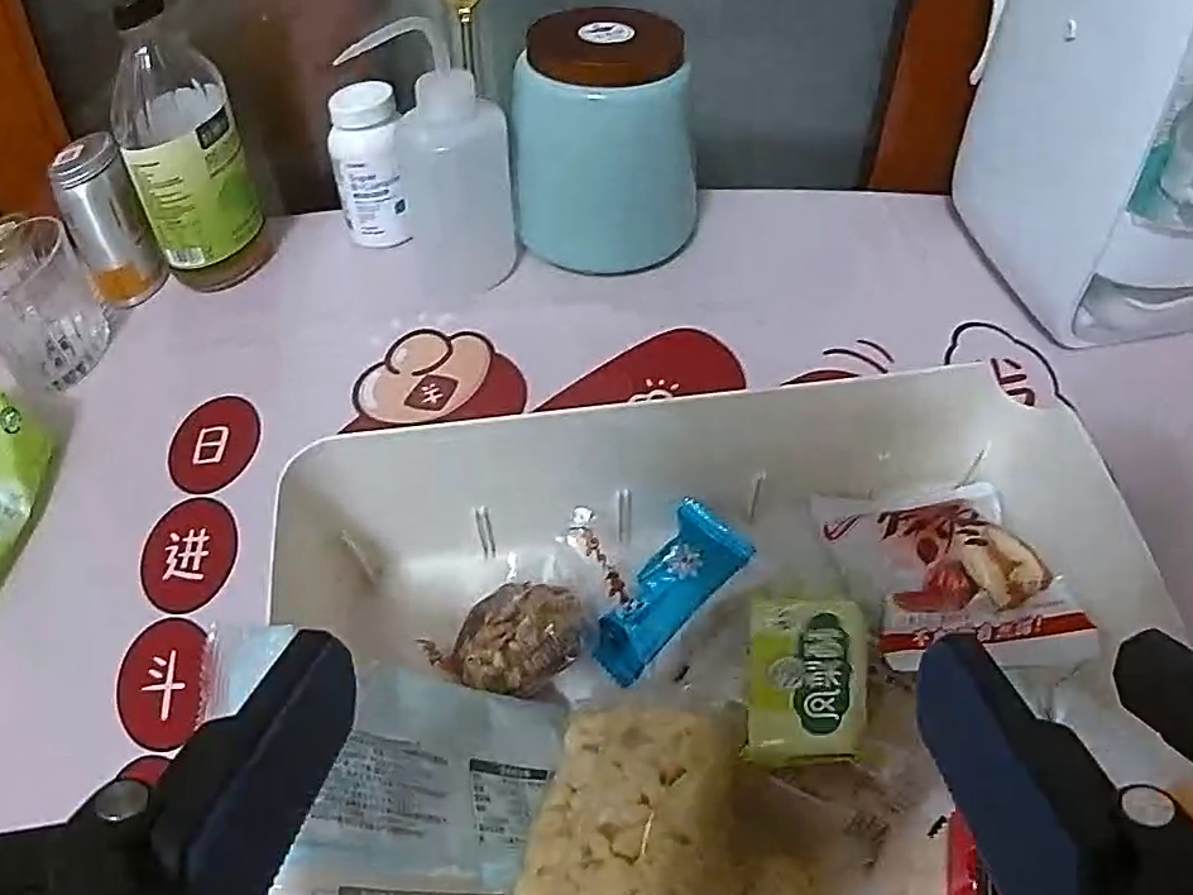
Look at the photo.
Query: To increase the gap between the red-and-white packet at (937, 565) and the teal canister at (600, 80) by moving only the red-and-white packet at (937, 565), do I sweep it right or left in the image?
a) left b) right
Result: b) right
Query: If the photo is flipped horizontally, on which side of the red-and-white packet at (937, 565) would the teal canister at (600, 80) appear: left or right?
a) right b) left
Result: a) right
